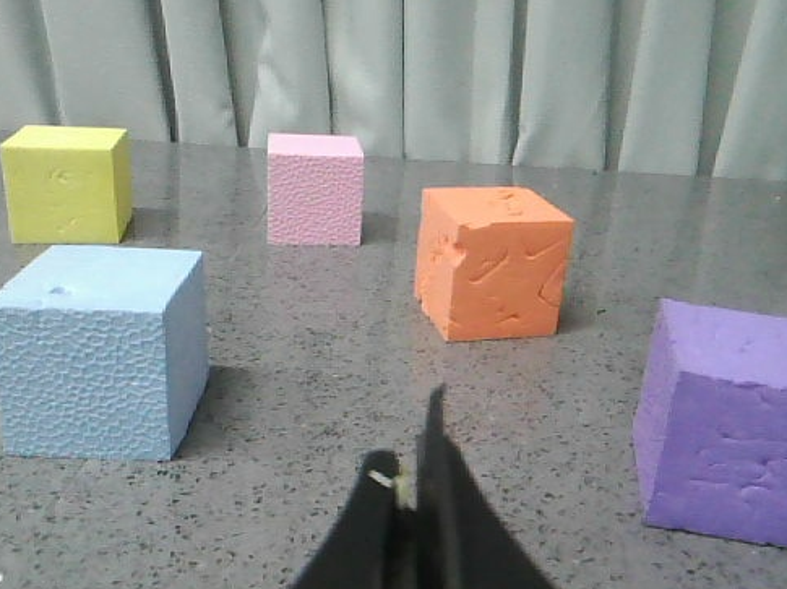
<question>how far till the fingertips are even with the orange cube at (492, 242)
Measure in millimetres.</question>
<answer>I'd say 263 mm.</answer>
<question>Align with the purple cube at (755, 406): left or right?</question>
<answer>It's right for the purple cube at (755, 406).</answer>
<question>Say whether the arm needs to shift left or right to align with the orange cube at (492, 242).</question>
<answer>Right, judging by the image.</answer>
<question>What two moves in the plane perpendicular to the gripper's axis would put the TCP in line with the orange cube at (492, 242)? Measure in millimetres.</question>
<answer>You'd move 39 mm right and 41 mm down.</answer>
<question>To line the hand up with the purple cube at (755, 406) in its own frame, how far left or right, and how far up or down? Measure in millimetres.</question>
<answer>Shift 106 mm right and 50 mm down.</answer>
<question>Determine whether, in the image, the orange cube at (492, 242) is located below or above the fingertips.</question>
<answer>The orange cube at (492, 242) appears above the fingertips in the image.</answer>
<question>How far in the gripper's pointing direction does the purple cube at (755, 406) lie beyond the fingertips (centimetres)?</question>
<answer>Roughly 12.2 cm.</answer>
